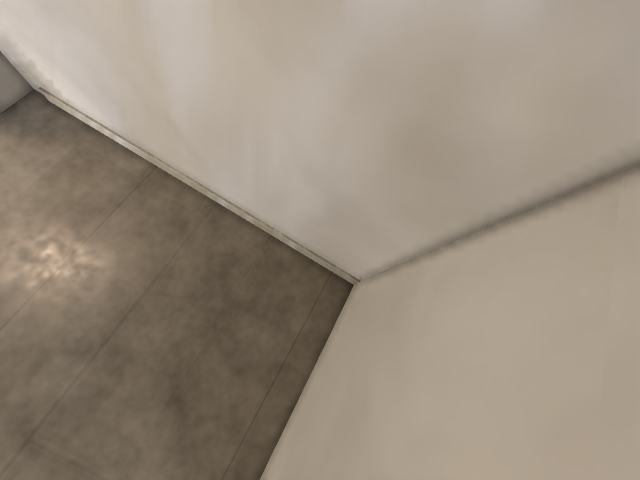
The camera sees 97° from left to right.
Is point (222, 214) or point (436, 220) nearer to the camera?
point (436, 220)

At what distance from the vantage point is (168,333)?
1.066 m

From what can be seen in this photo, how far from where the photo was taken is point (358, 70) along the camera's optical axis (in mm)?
437

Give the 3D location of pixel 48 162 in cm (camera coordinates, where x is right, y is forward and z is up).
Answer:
(-109.1, 113.7, 31.1)

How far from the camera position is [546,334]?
34.8cm

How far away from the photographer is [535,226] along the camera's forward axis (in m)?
0.466

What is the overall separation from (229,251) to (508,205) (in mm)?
1012

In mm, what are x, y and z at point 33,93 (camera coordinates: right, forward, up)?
(-1216, 1201, 622)

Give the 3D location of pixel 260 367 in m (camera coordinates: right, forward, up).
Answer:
(-0.233, 1.108, -0.499)

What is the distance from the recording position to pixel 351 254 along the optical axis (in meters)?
1.050

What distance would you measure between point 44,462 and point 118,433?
20.2 cm

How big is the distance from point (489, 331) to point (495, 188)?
0.245 metres

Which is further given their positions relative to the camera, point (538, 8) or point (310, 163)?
point (310, 163)

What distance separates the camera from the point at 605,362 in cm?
27.8

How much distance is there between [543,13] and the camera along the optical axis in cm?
29.0

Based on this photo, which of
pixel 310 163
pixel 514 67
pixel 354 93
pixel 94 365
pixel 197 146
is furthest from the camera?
pixel 94 365

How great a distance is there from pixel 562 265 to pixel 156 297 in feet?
3.955

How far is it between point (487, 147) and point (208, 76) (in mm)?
571

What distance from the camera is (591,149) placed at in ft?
1.225

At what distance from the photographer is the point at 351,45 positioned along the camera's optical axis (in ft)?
1.348

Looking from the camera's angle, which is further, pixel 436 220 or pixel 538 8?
pixel 436 220

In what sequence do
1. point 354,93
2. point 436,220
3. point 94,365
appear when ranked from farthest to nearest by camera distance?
1. point 94,365
2. point 436,220
3. point 354,93

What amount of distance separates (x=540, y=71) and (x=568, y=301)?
27.6cm
